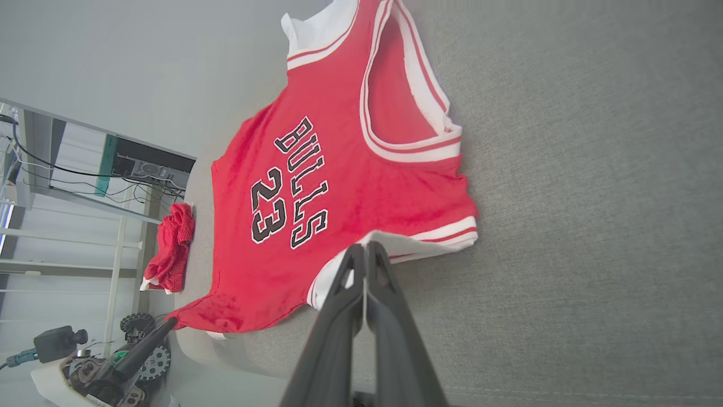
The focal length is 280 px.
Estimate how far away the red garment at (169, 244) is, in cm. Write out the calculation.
True size ≈ 18.2 cm
Endpoints: (161, 288), (178, 203)
Size in the image = √((178 - 161)² + (288 - 203)²) = 87 px
Depth = focal length · true size / size in the image = 280 · 18.2 / 87 = 58.6 cm
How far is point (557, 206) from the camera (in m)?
0.158
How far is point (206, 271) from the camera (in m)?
0.481
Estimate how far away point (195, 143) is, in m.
1.013
